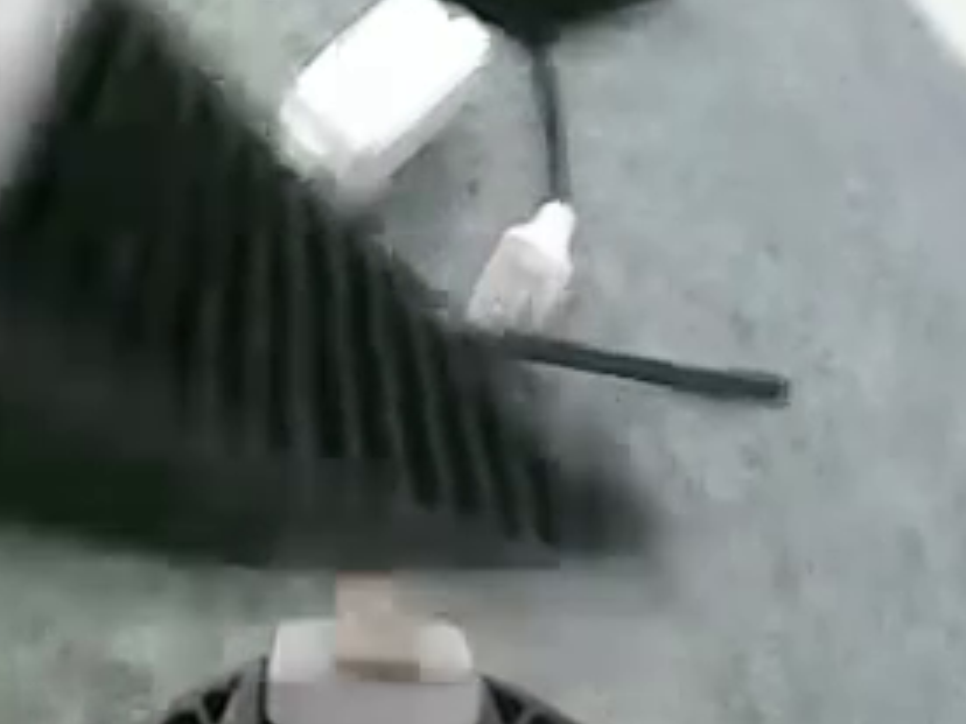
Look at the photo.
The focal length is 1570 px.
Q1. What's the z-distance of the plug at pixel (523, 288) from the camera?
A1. 29.8 cm

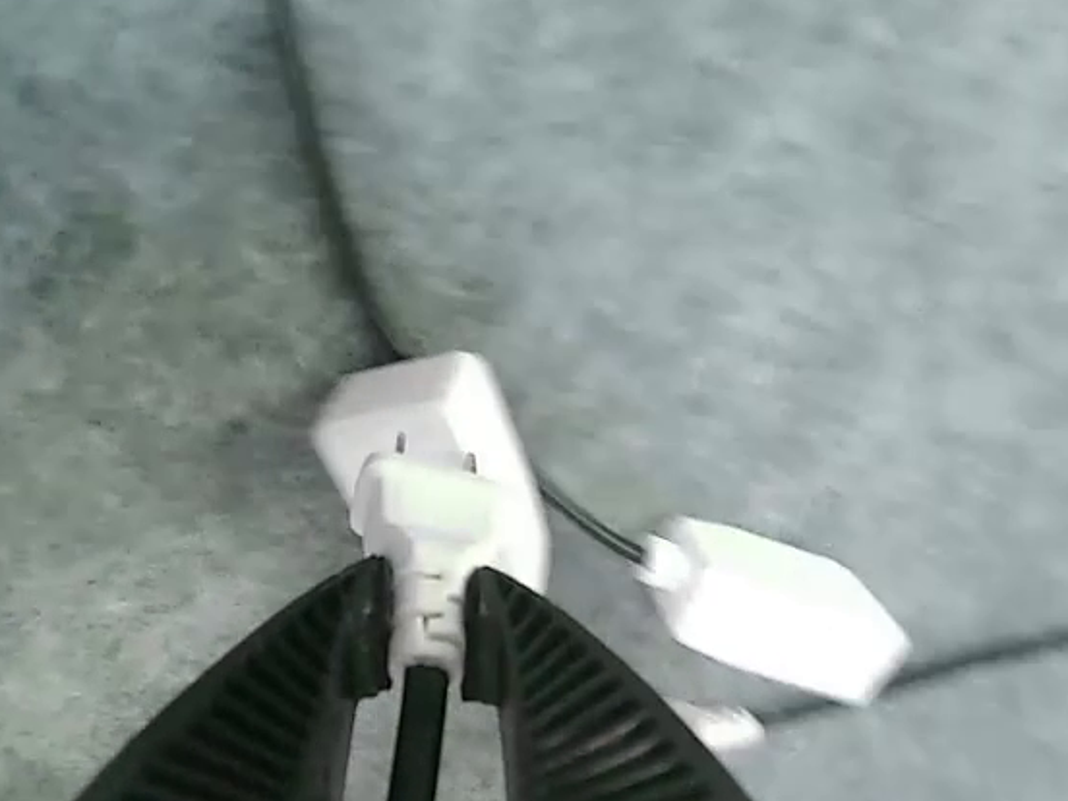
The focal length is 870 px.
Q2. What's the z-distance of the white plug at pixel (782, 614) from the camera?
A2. 18.8 cm

